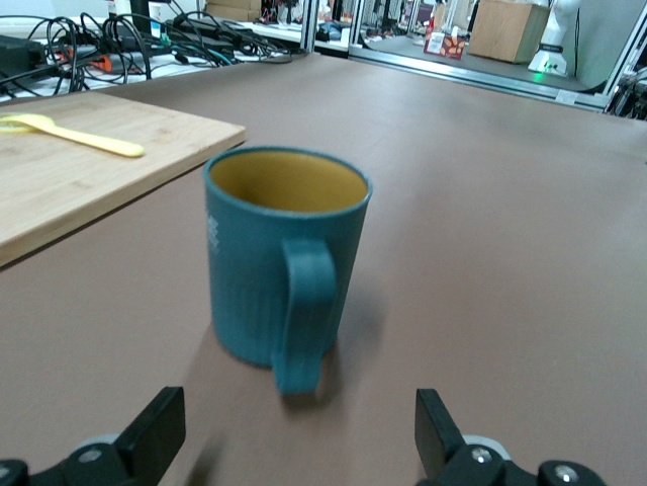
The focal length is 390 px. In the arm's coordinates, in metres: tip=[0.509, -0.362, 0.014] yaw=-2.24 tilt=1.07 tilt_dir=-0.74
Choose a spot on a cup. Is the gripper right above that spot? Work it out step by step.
Cup: pixel (288, 253)
Going straight down, the gripper lands at: (296, 431)
Error right in the image ≈ -0.011 m
Error up in the image ≈ 0.024 m
Image right, in the arm's axes = (cos(yaw), sin(yaw)) = (cos(-2.24), sin(-2.24)) = (-0.620, -0.784)
Image up, in the arm's axes = (-sin(yaw), cos(yaw)) = (0.784, -0.620)
Move = error right × image right + error up × image up = -0.011 × (-0.620, -0.784) + 0.024 × (0.784, -0.620) = (0.026, -0.006) m
Goal = tip + move = (0.509, -0.362) + (0.026, -0.006) = (0.535, -0.368) m
Distance to move = √(0.026² + (-0.006)²) = 0.027 m
Lined up (within 0.02 m)? 0.027 ≥ 0.02, so no
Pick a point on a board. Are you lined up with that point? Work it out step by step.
Board: pixel (81, 171)
Going straight down, the gripper lands at: (296, 431)
Error right in the image ≈ -0.198 m
Error up in the image ≈ 0.210 m
Image right, in the arm's axes = (cos(yaw), sin(yaw)) = (cos(-2.24), sin(-2.24)) = (-0.620, -0.784)
Image up, in the arm's axes = (-sin(yaw), cos(yaw)) = (0.784, -0.620)
Move = error right × image right + error up × image up = -0.198 × (-0.620, -0.784) + 0.210 × (0.784, -0.620) = (0.287, 0.025) m
Goal = tip + move = (0.509, -0.362) + (0.287, 0.025) = (0.796, -0.337) m
Distance to move = √(0.287² + 0.025²) = 0.288 m
Lined up (within 0.02 m)? 0.288 ≥ 0.02, so no
